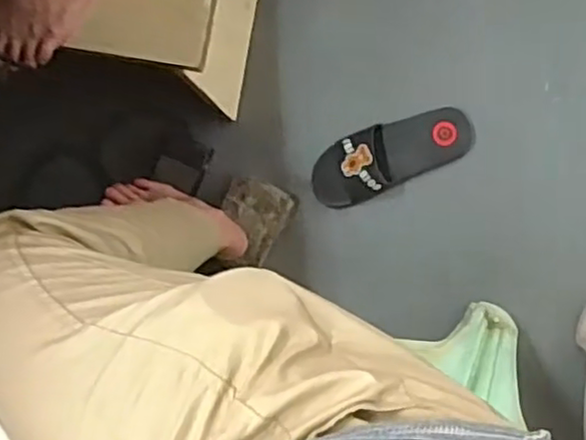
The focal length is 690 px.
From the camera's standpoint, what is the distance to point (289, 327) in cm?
39.3

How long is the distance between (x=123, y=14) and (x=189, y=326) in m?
0.590

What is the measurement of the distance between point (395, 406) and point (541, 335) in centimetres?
62.7

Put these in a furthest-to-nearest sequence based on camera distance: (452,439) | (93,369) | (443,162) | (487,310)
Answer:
1. (443,162)
2. (487,310)
3. (93,369)
4. (452,439)

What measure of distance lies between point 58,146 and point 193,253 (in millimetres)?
452

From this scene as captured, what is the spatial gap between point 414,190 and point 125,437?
25.21 inches

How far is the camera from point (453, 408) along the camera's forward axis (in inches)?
14.19

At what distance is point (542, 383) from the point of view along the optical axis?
0.886 m

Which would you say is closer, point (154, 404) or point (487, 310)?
point (154, 404)

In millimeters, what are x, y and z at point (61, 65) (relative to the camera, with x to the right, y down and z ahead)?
(-340, -230, 1152)

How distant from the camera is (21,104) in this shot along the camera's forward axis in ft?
3.609

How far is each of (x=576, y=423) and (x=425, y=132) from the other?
44.5 cm

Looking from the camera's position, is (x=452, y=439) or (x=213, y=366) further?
(x=213, y=366)

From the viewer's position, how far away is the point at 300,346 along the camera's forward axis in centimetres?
38.8

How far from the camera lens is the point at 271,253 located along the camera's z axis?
992 mm

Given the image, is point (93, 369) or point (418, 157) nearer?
point (93, 369)

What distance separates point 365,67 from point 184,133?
27.6 cm

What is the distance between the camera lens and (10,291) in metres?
0.492

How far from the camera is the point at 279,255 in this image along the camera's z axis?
0.993 m

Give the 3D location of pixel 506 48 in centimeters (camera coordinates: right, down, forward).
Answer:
(29.9, -24.0, 94.9)

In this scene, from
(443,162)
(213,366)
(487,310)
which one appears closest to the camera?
(213,366)

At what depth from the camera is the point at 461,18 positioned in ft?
3.197

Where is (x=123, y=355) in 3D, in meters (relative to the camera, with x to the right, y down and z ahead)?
(-0.094, 0.078, 0.411)
